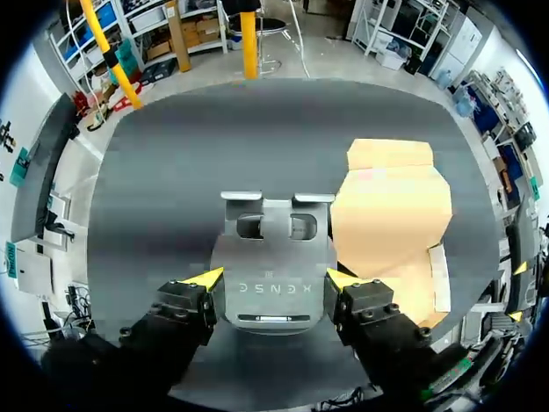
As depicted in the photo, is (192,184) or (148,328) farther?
(192,184)

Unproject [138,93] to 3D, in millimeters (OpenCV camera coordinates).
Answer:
(-1571, -1283, 1400)

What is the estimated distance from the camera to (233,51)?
67.49 inches

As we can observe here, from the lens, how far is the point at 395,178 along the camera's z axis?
0.209 m

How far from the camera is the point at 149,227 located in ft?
0.854

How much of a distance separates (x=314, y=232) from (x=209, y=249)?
0.201 meters

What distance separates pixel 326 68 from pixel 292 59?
41.1cm

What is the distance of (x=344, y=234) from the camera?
0.649ft

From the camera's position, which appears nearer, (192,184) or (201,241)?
(201,241)

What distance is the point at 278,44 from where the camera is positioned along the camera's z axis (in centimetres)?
181.6

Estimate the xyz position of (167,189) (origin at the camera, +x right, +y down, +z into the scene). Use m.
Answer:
(-0.186, -0.028, 0.283)

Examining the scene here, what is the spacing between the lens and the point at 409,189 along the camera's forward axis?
0.679 ft

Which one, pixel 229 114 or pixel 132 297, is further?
pixel 229 114

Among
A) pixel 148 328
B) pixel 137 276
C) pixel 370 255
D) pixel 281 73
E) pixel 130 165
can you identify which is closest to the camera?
pixel 148 328

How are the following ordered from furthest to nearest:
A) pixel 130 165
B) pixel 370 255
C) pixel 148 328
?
pixel 130 165 > pixel 370 255 > pixel 148 328

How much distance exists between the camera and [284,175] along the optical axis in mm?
296

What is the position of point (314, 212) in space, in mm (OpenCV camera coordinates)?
(21, 3, 98)

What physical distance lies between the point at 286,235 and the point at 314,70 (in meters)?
2.160

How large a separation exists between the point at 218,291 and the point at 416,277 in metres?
0.330

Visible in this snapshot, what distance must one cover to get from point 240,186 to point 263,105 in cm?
19.2

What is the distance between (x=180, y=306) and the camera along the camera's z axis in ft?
0.210

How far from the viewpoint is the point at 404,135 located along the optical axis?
1.128 feet

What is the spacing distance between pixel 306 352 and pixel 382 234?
201mm
